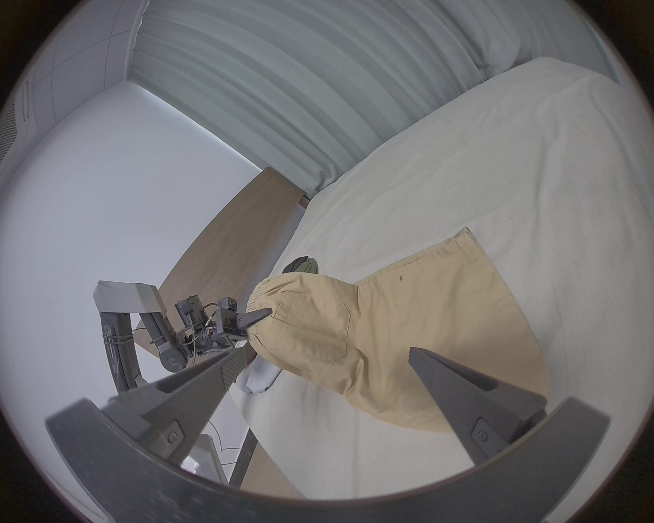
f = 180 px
foreground pick, the surface at [235, 253] vs the surface at [285, 290]:
The surface at [285, 290].
the surface at [206, 202] distance to camera:
39.9in.
the surface at [250, 396] depth (from camera):
17.3in.
farther from viewpoint the surface at [185, 275] vs the surface at [293, 204]:
The surface at [293, 204].
estimated 3D distance, the surface at [206, 202] to the surface at [185, 275]:
20.6in.
the surface at [259, 343] distance from viewpoint:
10.4in.
